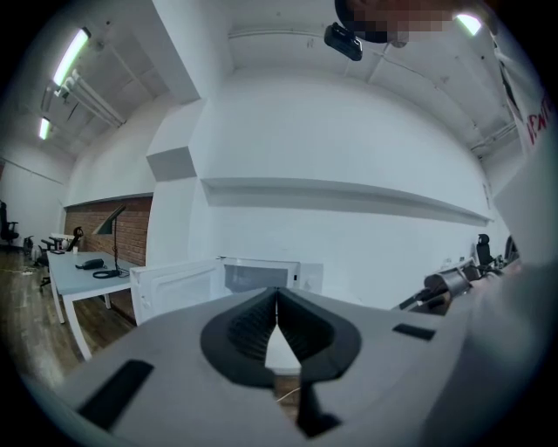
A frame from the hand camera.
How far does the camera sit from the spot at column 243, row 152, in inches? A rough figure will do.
31 inches
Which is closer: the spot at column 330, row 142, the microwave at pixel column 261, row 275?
the microwave at pixel column 261, row 275
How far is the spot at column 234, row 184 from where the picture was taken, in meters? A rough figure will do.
0.87 meters
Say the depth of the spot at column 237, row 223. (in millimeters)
886 millimeters
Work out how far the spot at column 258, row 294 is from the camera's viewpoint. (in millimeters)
95 millimeters
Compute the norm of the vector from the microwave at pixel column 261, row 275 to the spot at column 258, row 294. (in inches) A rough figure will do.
20 inches
